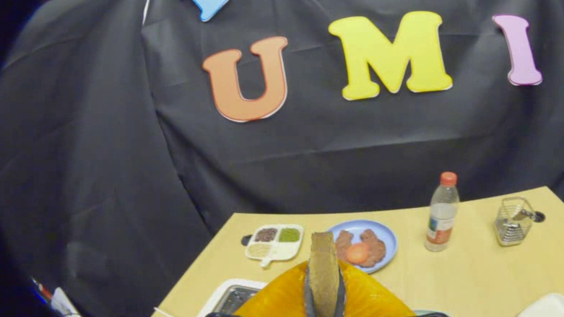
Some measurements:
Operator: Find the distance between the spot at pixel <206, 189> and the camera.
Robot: About 94.0 cm from the camera.
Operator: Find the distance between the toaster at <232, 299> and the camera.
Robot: About 30.1 cm from the camera.
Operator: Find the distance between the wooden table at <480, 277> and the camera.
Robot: About 28.2 cm from the camera.
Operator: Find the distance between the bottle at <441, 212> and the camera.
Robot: About 37.5 cm from the camera.
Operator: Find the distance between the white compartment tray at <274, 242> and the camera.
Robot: About 60.5 cm from the camera.
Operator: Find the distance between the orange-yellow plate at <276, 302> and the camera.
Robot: About 9.1 cm from the camera.
